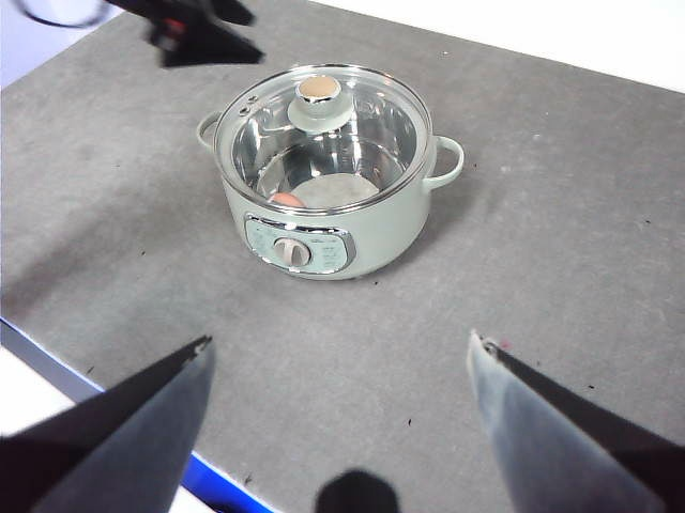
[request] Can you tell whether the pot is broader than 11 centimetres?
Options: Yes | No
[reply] Yes
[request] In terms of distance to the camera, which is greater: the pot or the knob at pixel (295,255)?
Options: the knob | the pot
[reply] the pot
